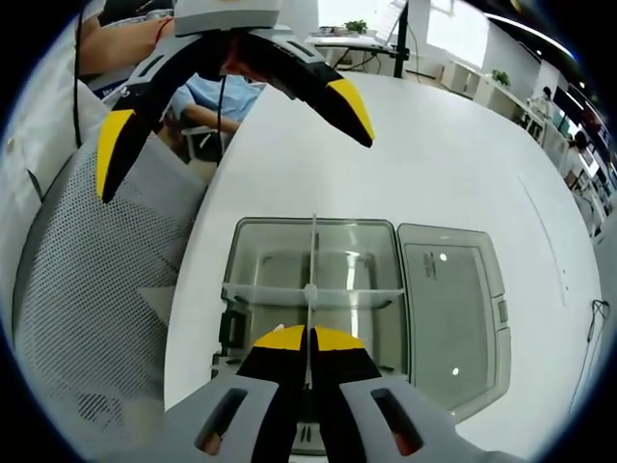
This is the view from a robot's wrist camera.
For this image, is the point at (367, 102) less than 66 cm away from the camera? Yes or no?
Yes
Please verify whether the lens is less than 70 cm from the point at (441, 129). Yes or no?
Yes
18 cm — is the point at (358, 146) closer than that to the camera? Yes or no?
No
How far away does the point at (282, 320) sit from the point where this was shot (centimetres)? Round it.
Maybe 15 cm.
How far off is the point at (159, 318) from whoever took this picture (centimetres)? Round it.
Estimated at 16 cm.
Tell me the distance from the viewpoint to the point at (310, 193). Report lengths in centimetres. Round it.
22 cm or so.
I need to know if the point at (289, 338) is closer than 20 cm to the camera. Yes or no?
Yes
